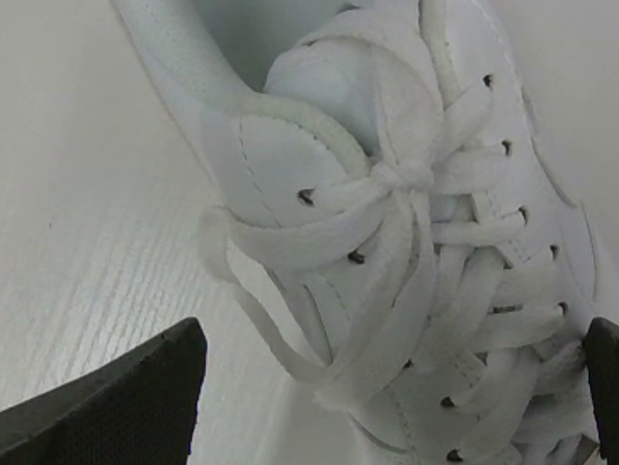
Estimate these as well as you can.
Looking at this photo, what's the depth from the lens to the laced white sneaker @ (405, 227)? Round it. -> It's roughly 11 cm from the lens.
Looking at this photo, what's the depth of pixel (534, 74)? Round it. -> It's roughly 22 cm from the lens.
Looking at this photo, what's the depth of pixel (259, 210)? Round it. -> It's roughly 12 cm from the lens.
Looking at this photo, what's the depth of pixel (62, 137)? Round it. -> It's roughly 23 cm from the lens.
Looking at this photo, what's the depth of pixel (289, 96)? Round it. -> It's roughly 12 cm from the lens.
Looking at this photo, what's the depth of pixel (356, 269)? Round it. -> It's roughly 12 cm from the lens.
